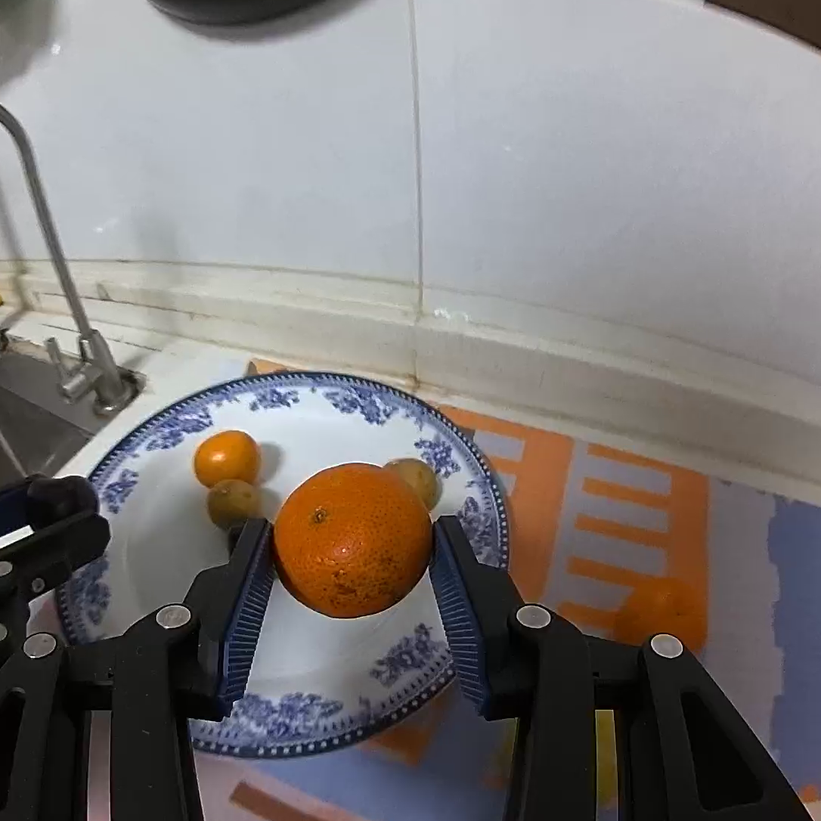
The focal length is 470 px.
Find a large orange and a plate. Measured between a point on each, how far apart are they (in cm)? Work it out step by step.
Large orange: pixel (354, 539), depth ≈ 10.1 cm
Plate: pixel (285, 723), depth ≈ 13.4 cm
Difference across the image ≈ 8.5 cm
Depth difference = 13.4 - 10.1 = 3.3 cm
Straight-line distance = sqrt(difference across the image^2 + depth difference^2) = sqrt(8.5^2 + 3.3^2) = 9.1 cm
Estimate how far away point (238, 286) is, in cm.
32.5
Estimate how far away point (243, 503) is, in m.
0.199
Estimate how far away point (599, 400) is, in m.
0.243
